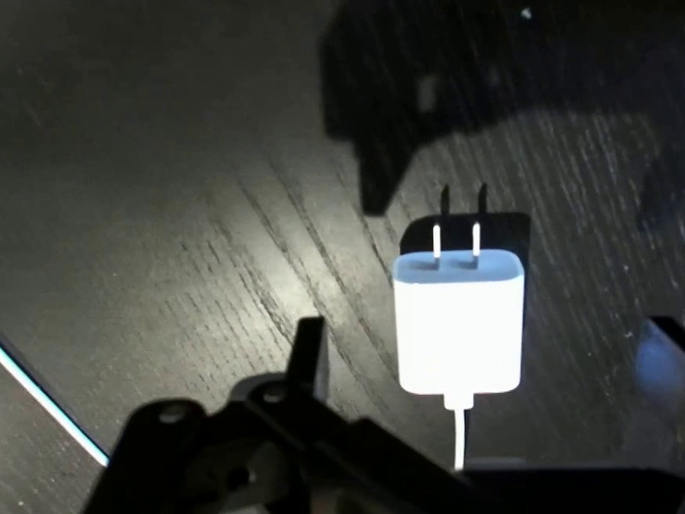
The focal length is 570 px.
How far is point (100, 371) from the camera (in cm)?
24.0
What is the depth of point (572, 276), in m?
0.213
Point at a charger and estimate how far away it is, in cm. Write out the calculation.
Pixel: (457, 287)
Endpoints: (398, 348), (521, 343)
Apparent span = √((521 − 398)² + (348 − 343)²) = 123 px
Actual span ≈ 4.3 cm
Depth = focal length × actual span ÷ apparent span = 570 × 4.3 ÷ 123 = 19.9 cm
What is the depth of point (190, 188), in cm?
20.6
